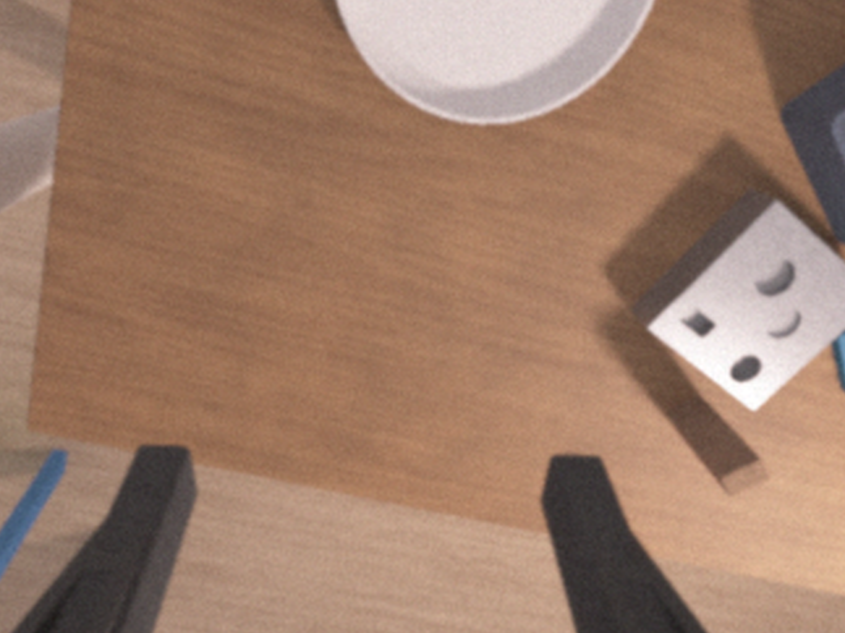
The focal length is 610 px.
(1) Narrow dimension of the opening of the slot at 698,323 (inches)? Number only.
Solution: 0.6
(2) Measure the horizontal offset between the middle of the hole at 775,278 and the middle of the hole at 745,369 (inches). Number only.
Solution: 3.2
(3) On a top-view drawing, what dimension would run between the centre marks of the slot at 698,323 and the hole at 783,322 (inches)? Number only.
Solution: 2.8
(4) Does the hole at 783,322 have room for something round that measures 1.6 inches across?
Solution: No
